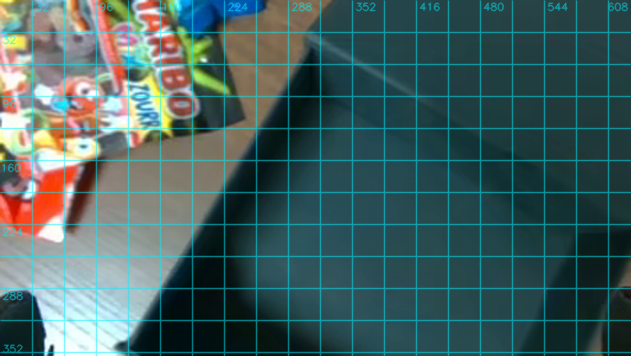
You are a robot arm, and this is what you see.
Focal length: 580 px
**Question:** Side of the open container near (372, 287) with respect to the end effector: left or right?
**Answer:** right

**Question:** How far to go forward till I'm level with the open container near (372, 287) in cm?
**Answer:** 21.0 cm

